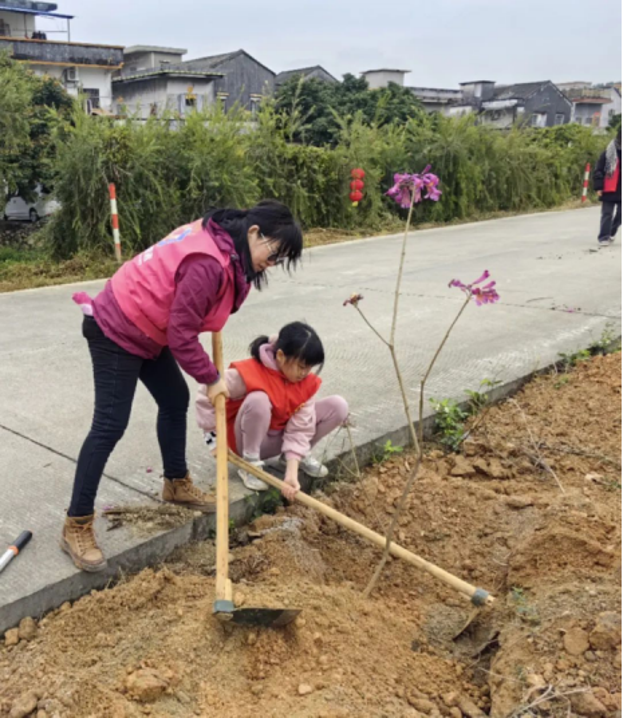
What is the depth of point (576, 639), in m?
1.949
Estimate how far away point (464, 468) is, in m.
3.604
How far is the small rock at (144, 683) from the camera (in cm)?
195.3
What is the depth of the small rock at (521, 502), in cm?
320.1
